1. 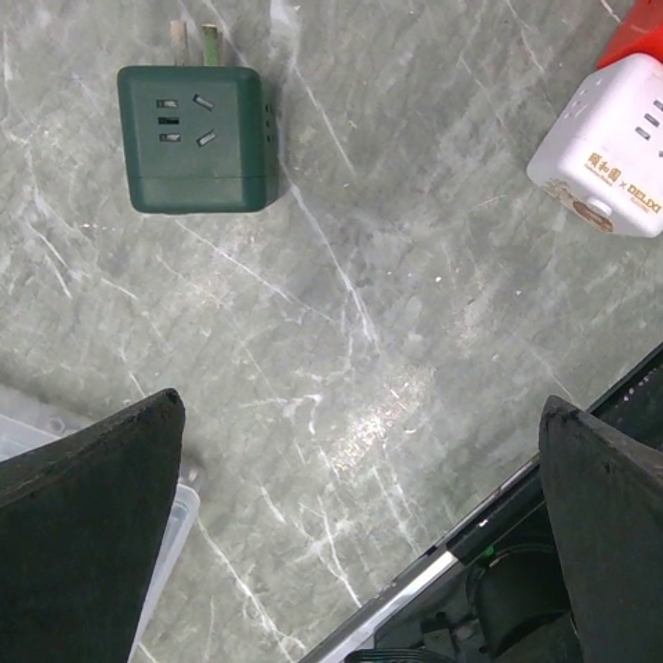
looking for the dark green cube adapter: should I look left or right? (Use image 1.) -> left
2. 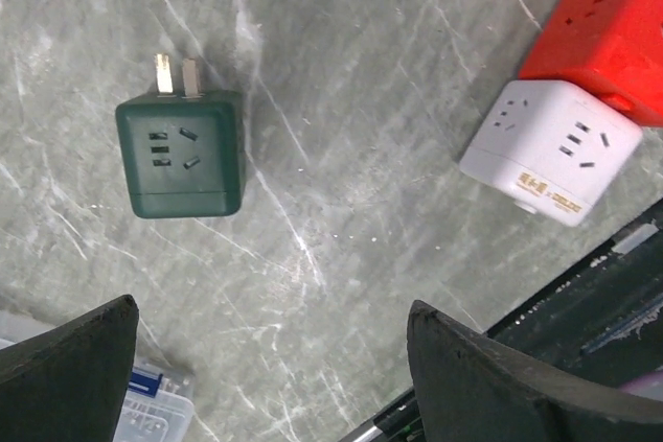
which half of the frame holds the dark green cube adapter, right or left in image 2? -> left
